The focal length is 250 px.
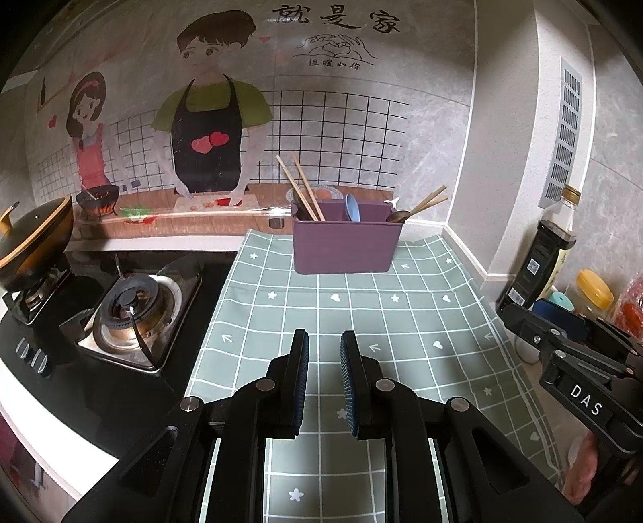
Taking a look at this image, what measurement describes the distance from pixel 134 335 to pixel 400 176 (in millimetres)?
561

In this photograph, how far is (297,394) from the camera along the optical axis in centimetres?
7.8

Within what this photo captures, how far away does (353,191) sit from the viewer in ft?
1.628

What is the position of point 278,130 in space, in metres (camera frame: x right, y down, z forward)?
(-0.085, -0.272, 0.415)

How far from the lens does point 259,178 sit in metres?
0.472

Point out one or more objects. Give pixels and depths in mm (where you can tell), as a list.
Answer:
- purple utensil holder (345,245): 410 mm
- lidded pot (32,241)
- green checked mat (361,321): 357 mm
- blue spoon (353,207): 438 mm
- gas stove (132,318): 247 mm

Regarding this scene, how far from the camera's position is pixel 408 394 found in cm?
7.1

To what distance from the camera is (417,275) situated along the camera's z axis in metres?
0.455

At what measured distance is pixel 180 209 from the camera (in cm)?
50.0

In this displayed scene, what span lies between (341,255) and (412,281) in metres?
0.144

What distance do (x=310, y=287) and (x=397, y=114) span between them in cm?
37.2

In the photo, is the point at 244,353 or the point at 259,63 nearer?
the point at 244,353

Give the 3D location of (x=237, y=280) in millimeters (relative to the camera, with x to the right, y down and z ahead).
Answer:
(-144, 14, 401)

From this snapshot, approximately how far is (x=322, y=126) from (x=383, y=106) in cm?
12.7

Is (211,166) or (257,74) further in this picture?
(211,166)

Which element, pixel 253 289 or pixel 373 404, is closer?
pixel 373 404

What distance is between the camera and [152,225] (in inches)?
19.84

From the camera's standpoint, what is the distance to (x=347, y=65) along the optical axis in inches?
13.21
